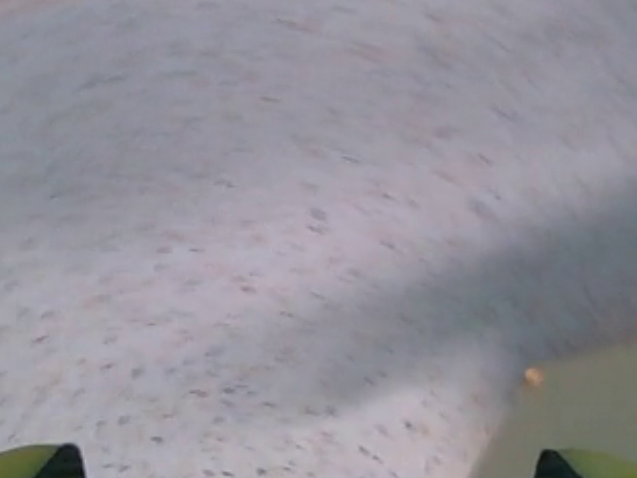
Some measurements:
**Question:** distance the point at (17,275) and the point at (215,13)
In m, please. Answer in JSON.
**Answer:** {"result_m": 0.139}

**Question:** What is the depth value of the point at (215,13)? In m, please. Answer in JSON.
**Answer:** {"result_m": 0.346}

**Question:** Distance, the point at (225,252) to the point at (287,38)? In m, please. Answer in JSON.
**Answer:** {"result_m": 0.097}

